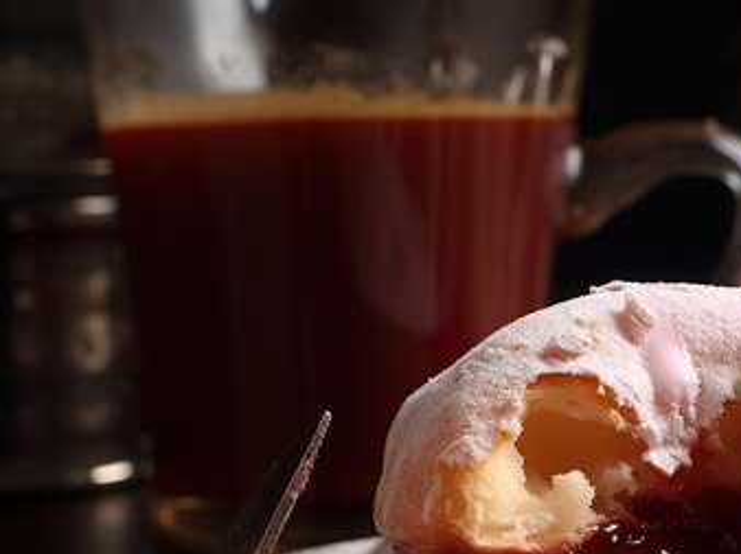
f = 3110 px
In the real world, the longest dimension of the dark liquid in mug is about 8 centimetres.
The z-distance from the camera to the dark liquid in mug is 52 centimetres.
